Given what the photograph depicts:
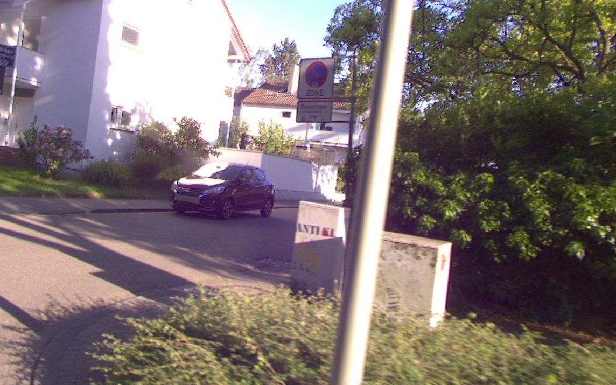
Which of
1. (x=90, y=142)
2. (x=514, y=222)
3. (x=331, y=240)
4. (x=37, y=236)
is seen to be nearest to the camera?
(x=331, y=240)

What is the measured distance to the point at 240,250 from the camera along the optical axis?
32.2 ft

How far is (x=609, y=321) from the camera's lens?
625cm

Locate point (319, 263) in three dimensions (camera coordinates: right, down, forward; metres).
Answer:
(0.08, 0.58, 4.66)

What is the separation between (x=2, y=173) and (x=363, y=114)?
11837 millimetres

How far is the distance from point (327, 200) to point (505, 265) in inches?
917

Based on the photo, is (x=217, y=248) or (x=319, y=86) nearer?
(x=319, y=86)

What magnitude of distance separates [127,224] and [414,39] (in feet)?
31.8

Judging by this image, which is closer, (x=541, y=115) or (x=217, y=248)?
(x=541, y=115)

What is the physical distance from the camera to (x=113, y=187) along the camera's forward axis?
51.1 ft

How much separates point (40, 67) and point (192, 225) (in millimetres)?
10221

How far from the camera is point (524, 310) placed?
21.6ft

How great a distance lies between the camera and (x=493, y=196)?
6.40 m

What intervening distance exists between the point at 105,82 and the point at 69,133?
3.34 metres

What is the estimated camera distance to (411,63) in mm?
2443

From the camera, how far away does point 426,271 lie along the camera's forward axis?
153 inches

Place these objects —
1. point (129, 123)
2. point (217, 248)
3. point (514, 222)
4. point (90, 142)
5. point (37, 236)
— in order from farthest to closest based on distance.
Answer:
point (129, 123), point (90, 142), point (217, 248), point (37, 236), point (514, 222)

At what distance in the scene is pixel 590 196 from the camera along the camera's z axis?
19.5 feet

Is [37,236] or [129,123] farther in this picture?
[129,123]

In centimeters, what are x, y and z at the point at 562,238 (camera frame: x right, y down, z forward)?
(272, 47, 606)

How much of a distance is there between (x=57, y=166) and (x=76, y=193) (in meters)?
1.66

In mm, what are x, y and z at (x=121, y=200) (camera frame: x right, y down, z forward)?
(-5396, 225, 14955)

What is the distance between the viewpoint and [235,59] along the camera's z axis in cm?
2568
